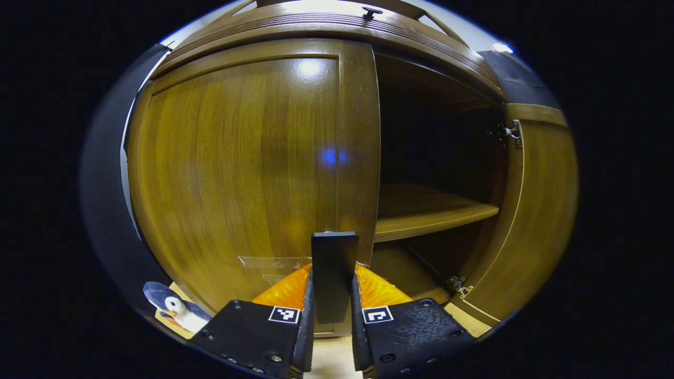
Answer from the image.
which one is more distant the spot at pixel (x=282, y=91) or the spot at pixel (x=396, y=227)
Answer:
the spot at pixel (x=396, y=227)
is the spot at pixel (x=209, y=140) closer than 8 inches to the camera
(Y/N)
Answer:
Y
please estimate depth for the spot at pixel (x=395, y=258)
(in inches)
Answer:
approx. 18.7 inches
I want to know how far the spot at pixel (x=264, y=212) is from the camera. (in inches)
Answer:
approx. 4.9 inches
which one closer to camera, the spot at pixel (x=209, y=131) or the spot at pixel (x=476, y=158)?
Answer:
the spot at pixel (x=209, y=131)
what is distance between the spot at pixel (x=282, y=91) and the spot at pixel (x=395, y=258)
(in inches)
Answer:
approx. 21.6 inches
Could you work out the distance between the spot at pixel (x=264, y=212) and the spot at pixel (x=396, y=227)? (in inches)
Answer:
approx. 4.6 inches
